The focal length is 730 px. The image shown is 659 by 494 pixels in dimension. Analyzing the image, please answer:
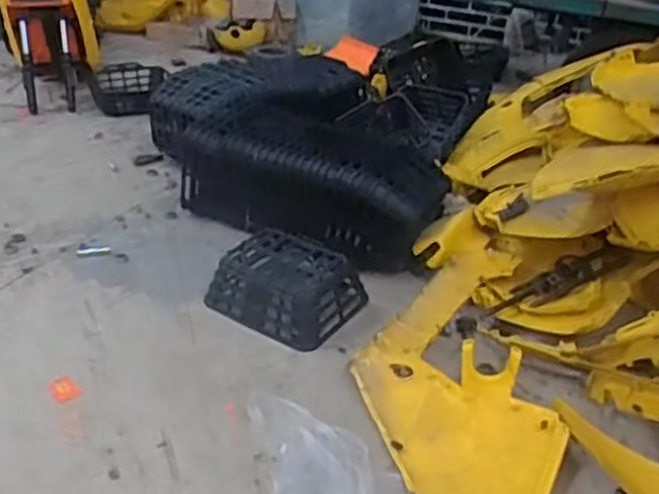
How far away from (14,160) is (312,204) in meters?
1.111

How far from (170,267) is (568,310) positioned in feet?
3.004

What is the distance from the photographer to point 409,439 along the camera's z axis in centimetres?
132.5

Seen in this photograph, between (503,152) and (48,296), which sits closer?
(48,296)

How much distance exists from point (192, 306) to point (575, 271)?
0.896 meters

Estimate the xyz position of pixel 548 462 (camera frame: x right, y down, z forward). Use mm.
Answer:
(363, 357, 1223)

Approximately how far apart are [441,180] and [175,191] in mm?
794

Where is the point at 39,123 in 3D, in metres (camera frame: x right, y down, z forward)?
(-1.054, -0.446, 2.615)

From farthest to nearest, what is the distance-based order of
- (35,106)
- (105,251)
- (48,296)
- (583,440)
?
(35,106), (105,251), (48,296), (583,440)

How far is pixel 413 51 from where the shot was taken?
2680mm

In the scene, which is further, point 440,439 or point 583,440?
point 440,439

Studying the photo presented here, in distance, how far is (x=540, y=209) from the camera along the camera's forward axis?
1759 mm

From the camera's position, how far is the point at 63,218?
1996 millimetres

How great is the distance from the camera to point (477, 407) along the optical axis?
4.477 feet

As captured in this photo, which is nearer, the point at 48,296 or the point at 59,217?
the point at 48,296

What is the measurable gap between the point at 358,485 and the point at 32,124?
198.9 centimetres

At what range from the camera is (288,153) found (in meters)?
1.811

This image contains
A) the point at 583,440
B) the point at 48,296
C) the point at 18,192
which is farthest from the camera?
the point at 18,192

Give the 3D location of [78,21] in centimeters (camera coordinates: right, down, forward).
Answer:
(-93.1, -83.8, 268.0)

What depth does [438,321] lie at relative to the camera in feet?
5.130

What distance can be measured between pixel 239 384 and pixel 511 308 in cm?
64.2

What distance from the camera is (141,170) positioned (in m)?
2.291

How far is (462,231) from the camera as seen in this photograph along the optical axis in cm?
177.5
